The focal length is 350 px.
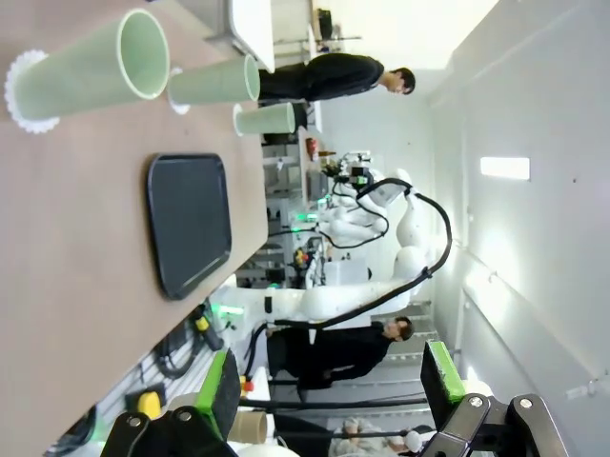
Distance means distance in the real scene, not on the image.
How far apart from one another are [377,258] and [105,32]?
17.378 ft

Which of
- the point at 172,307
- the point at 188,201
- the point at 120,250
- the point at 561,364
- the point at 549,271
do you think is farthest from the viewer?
the point at 549,271

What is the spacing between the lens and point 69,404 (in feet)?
1.027

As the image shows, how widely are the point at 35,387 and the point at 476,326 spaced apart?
4.605 meters

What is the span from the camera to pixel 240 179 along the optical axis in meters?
0.998

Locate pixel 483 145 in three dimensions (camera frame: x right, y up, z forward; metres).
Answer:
(2.014, 1.004, 3.468)

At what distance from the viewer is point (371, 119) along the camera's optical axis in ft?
17.064

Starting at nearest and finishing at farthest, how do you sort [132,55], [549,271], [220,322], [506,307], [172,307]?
[132,55], [172,307], [220,322], [549,271], [506,307]

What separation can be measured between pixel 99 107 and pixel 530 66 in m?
3.189

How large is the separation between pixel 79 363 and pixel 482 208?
4081 mm

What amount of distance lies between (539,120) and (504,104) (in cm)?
65.0

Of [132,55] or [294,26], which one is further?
[294,26]

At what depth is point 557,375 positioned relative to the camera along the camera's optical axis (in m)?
2.072

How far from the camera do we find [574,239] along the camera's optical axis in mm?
1986

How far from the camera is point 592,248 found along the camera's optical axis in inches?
69.28

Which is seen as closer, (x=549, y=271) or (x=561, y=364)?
(x=561, y=364)

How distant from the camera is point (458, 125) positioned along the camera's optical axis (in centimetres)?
413.3

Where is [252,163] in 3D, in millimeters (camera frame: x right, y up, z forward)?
(-172, 234, 1118)

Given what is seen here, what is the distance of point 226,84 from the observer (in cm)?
56.6

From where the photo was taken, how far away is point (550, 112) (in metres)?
2.123

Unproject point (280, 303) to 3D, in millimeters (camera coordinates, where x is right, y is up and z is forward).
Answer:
(-78, -225, 1118)

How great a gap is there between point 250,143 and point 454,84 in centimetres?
402.5

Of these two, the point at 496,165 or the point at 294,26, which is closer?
the point at 496,165
